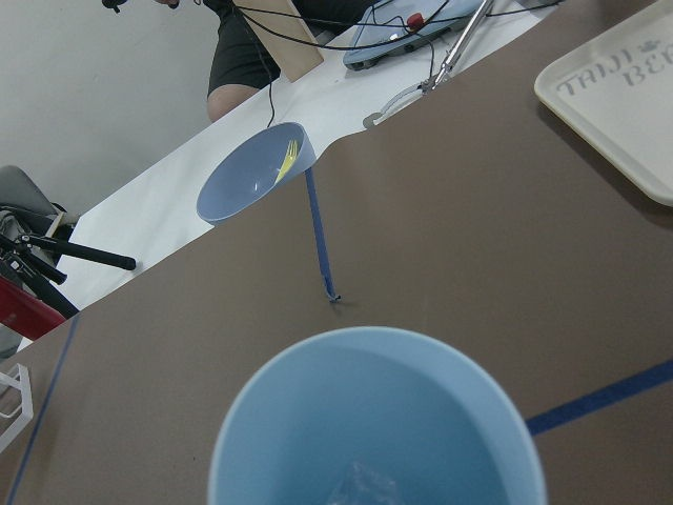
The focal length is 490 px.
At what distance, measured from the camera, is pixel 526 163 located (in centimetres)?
39.7

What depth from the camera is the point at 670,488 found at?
218 millimetres

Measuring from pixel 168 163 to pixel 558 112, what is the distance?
1040mm

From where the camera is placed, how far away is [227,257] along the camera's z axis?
566 millimetres

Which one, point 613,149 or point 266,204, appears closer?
point 613,149

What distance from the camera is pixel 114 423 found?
485mm

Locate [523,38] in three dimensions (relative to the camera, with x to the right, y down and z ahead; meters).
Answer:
(0.196, -0.228, 0.514)

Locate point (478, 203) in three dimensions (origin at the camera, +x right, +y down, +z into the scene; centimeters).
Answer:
(11.5, -4.2, 39.8)

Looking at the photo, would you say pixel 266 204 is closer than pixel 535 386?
No

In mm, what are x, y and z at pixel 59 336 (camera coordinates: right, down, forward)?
(-390, 113, 685)

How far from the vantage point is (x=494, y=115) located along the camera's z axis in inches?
18.10

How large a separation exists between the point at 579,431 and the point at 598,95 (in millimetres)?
277

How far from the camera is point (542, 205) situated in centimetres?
36.1

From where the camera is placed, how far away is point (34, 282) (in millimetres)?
798

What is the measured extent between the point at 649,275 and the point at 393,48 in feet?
2.319

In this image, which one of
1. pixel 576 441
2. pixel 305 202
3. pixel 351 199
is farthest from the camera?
pixel 305 202

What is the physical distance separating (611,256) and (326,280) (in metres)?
0.228

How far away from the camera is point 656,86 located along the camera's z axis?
14.50 inches

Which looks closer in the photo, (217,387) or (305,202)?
(217,387)

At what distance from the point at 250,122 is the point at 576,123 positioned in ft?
2.739

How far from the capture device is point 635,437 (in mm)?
238

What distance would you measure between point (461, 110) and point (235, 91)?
2.874 ft

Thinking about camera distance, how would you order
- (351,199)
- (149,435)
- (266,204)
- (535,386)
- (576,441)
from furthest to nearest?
(266,204)
(351,199)
(149,435)
(535,386)
(576,441)
